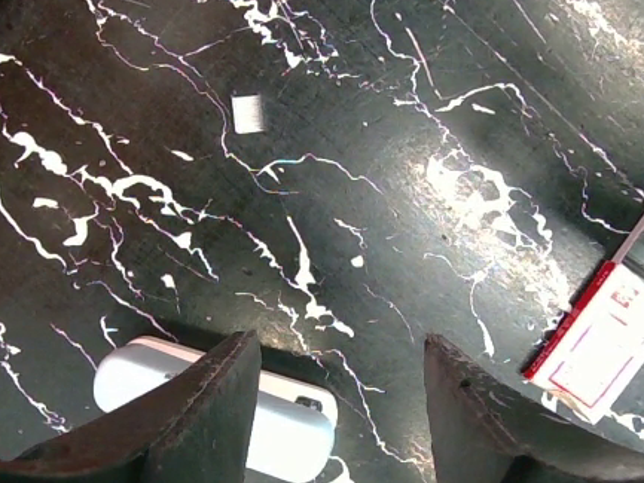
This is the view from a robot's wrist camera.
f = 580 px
How much more distant from the viewpoint is the point at (271, 397) than the point at (473, 415)?
5.9 inches
What distance is the point at (564, 278) from the camera at?
10.7 inches
Range to the point at (372, 293)?
10.8 inches
The point at (195, 127) is how far from the camera?
10.8 inches
